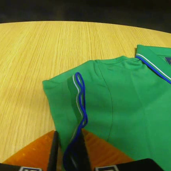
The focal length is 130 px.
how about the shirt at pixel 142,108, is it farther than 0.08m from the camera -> Yes.
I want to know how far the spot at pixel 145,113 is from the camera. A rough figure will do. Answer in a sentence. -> Seen from the camera, the spot at pixel 145,113 lies at a depth of 0.16m.
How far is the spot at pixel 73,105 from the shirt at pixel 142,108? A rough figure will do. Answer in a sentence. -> Measured point to point, the spot at pixel 73,105 and the shirt at pixel 142,108 are 0.09m apart.
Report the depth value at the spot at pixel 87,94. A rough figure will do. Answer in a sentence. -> The picture puts the spot at pixel 87,94 at a depth of 0.16m.
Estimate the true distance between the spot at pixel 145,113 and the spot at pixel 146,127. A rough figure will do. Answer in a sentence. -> The 3D distance between the spot at pixel 145,113 and the spot at pixel 146,127 comes to 0.02m.
